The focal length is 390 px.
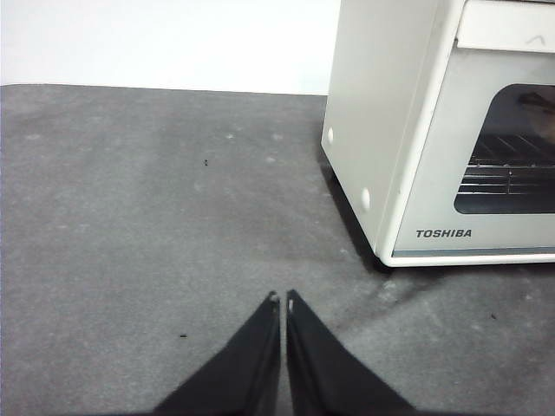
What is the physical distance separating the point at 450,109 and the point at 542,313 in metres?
0.18

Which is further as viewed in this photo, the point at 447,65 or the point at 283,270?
the point at 283,270

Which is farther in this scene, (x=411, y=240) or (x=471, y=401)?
(x=411, y=240)

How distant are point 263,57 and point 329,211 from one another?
395 millimetres

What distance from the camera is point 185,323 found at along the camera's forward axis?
260 mm

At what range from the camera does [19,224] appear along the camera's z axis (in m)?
0.34

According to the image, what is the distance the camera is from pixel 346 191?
362mm

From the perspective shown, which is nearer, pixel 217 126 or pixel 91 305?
pixel 91 305

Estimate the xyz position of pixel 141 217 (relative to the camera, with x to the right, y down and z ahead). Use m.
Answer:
(-0.130, 0.008, 0.359)

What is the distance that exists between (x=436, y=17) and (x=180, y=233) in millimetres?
249

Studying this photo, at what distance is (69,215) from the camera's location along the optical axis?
354 millimetres

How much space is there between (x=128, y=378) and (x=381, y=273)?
0.20m

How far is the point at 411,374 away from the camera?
0.787 ft

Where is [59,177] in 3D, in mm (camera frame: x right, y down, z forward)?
(-231, -32, 408)

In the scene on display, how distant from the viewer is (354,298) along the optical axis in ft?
0.95

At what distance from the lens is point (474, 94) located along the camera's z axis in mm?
220

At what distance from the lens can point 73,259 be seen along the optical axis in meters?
0.30
